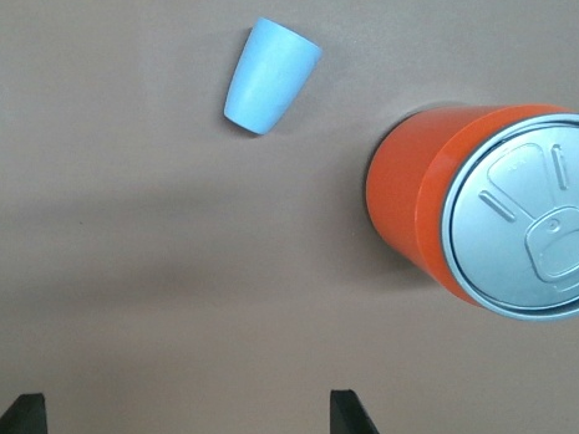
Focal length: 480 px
Operator: Confirm or deny: the light-blue cup at column 272, row 77 is wider than 6 inches.
(a) Yes
(b) No
Robot: (b)
Operator: Please report the distance between the lens and the light-blue cup at column 272, row 77.
(a) 19.4 inches
(b) 36.2 inches
Robot: (a)
Operator: Please determine how far apart the large orange-red can at column 417, row 204 and the light-blue cup at column 272, row 77 are.
(a) 15.0 inches
(b) 7.6 inches
Robot: (b)
